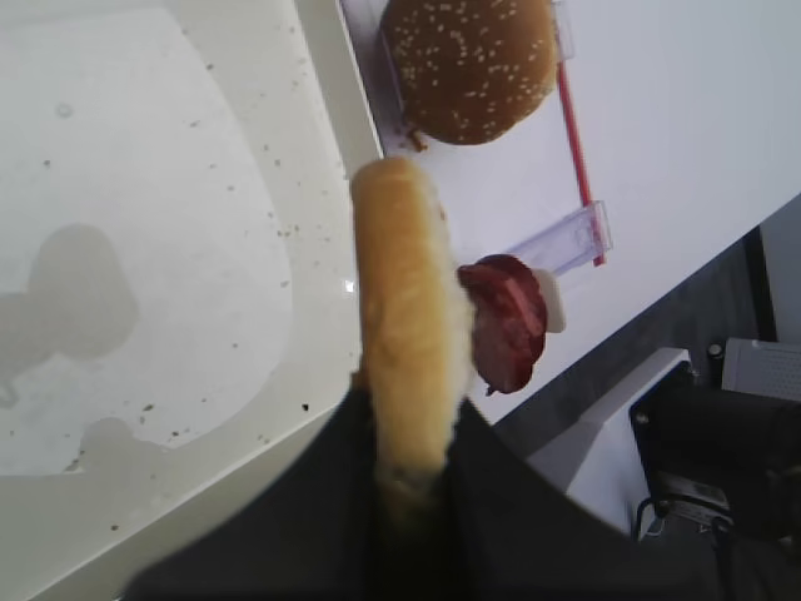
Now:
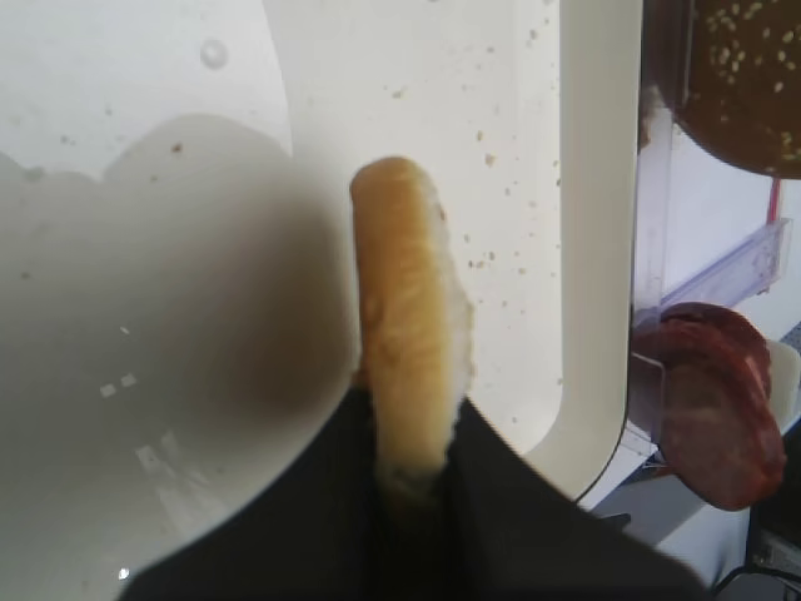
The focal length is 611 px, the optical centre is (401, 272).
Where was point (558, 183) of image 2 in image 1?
[345, 178]
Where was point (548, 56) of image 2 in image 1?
[310, 95]
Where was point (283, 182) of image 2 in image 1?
[118, 178]
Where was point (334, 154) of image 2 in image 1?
[152, 161]
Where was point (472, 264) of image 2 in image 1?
[280, 234]
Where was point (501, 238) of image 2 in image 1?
[302, 214]
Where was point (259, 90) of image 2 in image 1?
[93, 127]
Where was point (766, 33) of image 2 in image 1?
[419, 52]
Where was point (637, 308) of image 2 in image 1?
hidden
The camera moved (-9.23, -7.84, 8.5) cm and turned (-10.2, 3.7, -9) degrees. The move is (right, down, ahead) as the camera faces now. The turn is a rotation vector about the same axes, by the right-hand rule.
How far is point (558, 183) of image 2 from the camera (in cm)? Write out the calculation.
Match in image 1: (345, 178)
Lens distortion: small
With the camera's turn undone = (345, 178) rotated by (10.2, -3.7, 9) degrees = (327, 50)
Shift in x = 327 - 558 = -231 px
Pixels from centre = 327 - 401 = -74 px
Depth = (focal length * move right - pixels from centre * move ahead) / shift = (611 * (-9.23) - (-74) * 8.5) / (-231) = (-5639.53 - (-629)) / (-231) = -5010.53 / (-231) = 21.7 cm
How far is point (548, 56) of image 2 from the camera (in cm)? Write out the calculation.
Match in image 1: (310, 95)
Lens distortion: small
With the camera's turn undone = (310, 95) rotated by (10.2, -3.7, 9) degrees = (301, -50)
Shift in x = 301 - 548 = -247 px
Pixels from centre = 301 - 401 = -100 px
Depth = (focal length * move right - pixels from centre * move ahead) / shift = (611 * (-9.23) - (-100) * 8.5) / (-247) = (-5639.53 - (-850)) / (-247) = -4789.53 / (-247) = 19.4 cm
